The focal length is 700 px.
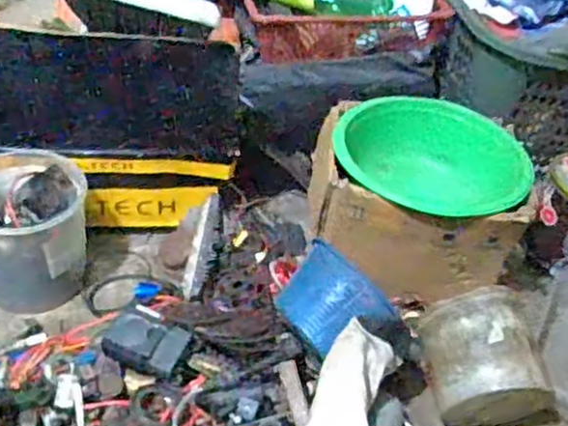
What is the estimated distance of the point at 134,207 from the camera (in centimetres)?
106.7

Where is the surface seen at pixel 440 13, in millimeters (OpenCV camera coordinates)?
(255, -325, 1145)

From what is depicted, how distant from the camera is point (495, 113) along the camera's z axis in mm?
1152

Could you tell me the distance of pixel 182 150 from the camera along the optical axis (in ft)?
3.47

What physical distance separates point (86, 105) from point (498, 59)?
0.64 meters

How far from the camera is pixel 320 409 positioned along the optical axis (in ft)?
2.62

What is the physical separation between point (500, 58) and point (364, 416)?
62.9 cm

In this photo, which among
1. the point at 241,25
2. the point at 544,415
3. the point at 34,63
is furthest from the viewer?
the point at 241,25

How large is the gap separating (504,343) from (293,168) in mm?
450

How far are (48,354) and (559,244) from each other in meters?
0.76

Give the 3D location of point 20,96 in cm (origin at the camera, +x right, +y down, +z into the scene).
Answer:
(-36.5, -16.2, 96.4)

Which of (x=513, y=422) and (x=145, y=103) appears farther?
(x=145, y=103)

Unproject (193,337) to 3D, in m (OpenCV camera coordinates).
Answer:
(-0.117, 0.162, 0.906)

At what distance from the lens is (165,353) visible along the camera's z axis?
869 mm

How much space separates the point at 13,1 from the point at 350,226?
617 mm

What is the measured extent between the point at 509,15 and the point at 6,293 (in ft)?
2.94

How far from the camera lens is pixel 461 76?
116.2 cm

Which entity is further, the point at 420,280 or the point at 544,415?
the point at 420,280

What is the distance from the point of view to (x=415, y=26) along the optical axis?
1145 millimetres

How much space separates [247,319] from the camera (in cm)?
94.7

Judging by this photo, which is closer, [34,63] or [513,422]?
[513,422]

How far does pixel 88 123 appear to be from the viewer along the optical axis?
100.9cm

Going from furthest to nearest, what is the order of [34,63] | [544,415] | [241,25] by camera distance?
[241,25] > [34,63] > [544,415]
